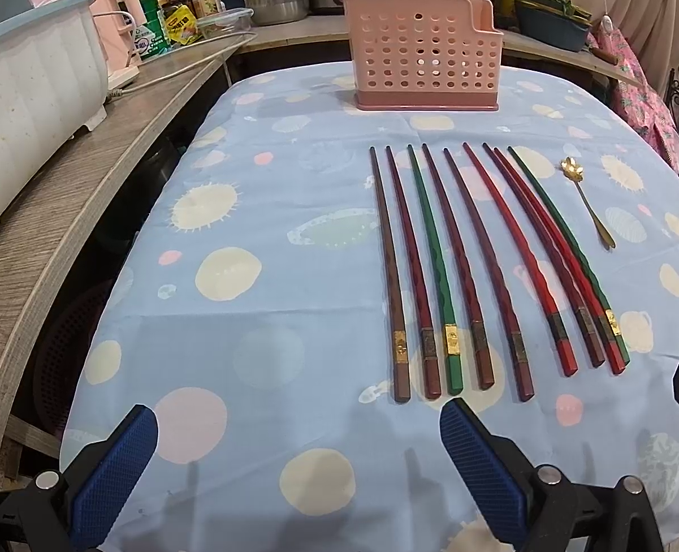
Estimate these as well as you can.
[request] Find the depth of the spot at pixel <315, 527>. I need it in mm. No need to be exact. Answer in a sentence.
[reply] The spot at pixel <315, 527> lies at roughly 127 mm from the camera.
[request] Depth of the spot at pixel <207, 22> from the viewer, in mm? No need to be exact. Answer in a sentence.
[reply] As far as I can tell, the spot at pixel <207, 22> is 652 mm from the camera.
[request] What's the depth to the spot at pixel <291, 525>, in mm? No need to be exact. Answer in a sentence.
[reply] Seen from the camera, the spot at pixel <291, 525> lies at a depth of 128 mm.
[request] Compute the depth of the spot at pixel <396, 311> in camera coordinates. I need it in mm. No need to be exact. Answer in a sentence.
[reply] From the viewpoint of this photo, the spot at pixel <396, 311> is 202 mm away.
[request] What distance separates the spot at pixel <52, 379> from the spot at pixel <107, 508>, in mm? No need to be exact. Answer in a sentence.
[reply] The spot at pixel <52, 379> and the spot at pixel <107, 508> sit about 523 mm from each other.
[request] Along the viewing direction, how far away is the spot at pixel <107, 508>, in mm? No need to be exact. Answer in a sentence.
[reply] The camera sees the spot at pixel <107, 508> at a depth of 59 mm.
